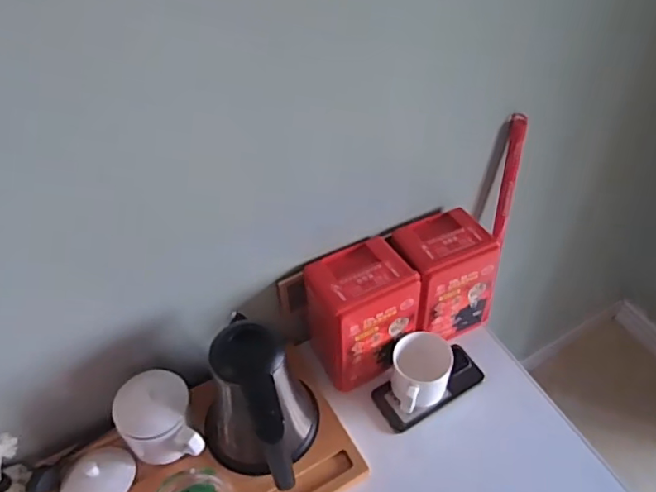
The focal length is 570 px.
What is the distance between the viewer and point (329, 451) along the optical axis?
79.8cm

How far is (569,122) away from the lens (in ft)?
3.437

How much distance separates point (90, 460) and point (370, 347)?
1.282ft

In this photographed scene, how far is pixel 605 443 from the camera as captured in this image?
1556mm

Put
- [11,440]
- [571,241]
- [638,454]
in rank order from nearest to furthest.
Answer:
[11,440] < [571,241] < [638,454]

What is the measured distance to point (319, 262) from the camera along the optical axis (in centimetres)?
80.6

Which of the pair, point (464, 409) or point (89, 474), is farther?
point (464, 409)

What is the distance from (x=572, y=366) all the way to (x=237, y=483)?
123.5 cm

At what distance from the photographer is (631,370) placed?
5.346 feet

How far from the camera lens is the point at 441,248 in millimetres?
822

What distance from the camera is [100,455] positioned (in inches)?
31.36

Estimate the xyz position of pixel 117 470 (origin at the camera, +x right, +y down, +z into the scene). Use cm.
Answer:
(-26.9, 29.4, 78.3)

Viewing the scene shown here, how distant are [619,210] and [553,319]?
401 millimetres

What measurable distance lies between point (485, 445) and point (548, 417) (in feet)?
0.348

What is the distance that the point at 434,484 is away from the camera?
0.820 meters

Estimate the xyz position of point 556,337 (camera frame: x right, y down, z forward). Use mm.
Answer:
(703, 283, 1673)

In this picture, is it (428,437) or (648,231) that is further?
(648,231)

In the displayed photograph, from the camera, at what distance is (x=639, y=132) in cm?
152.9

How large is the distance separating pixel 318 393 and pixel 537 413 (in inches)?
13.22

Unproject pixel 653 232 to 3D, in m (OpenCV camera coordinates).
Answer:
(0.988, -0.040, 1.620)

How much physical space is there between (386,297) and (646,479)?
1232 mm

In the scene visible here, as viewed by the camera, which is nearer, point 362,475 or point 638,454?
point 362,475

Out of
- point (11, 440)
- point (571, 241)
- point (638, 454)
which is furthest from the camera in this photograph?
point (638, 454)
